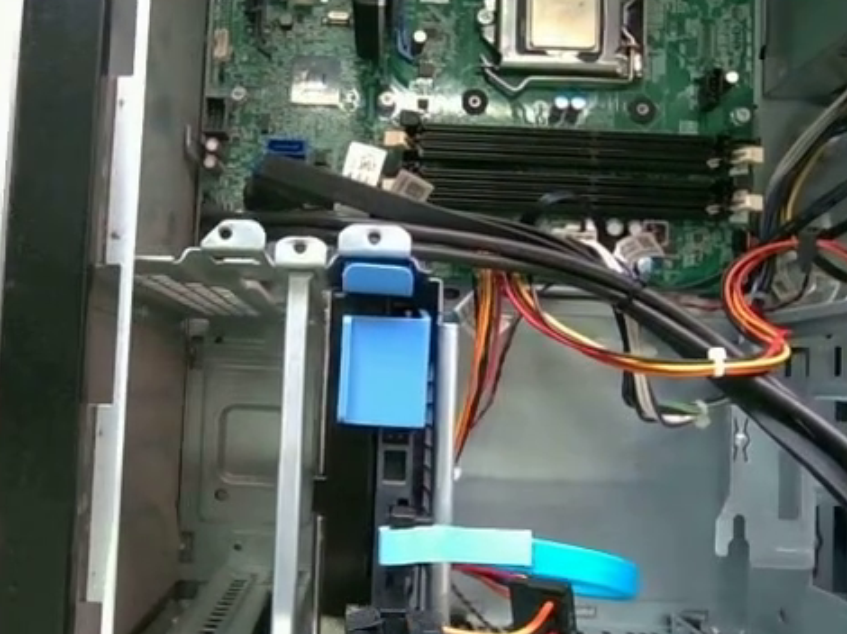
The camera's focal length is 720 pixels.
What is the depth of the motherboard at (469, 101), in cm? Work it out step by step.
Physical span ≈ 24.3 cm
Opposite edges: (206, 101), (754, 101)
Apparent span = 754 − 206 = 548 px
Depth = focal length × physical span / apparent span = 720 × 24.3 / 548 = 31.9 cm
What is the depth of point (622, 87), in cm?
31.5
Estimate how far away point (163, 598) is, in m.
0.279
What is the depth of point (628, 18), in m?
0.316
